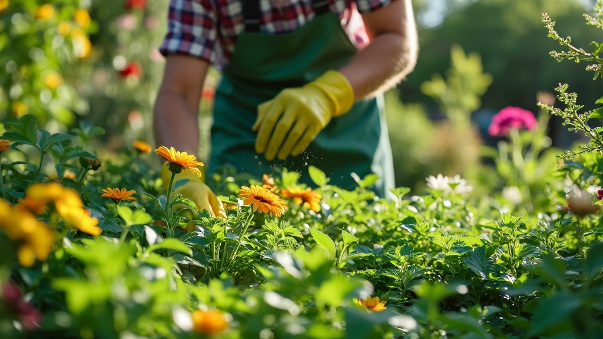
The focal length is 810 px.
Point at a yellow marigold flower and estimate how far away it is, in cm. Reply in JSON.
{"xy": [262, 200], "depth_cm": 111.0}
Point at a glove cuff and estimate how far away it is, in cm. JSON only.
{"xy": [335, 90], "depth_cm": 159.5}
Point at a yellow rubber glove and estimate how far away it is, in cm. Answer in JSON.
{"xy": [301, 115], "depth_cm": 155.2}
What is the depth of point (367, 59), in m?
1.663
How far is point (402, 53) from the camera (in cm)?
169.7
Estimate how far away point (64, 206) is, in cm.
91.9
